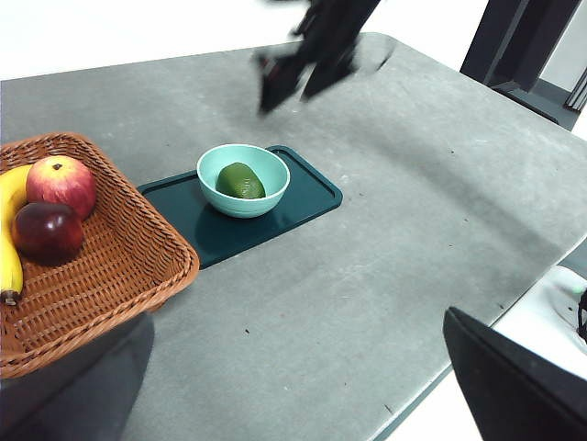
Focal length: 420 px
The camera sees the red-orange fruit at <61, 183> at a depth of 44.4 cm.
The camera sees the pale green bowl at <243, 208> at a depth of 52.2 cm.
The camera sees the spot at pixel <93, 311> at a depth of 41.2 cm.
The camera sees the grey bench at <385, 276> at a depth of 52.8 cm.
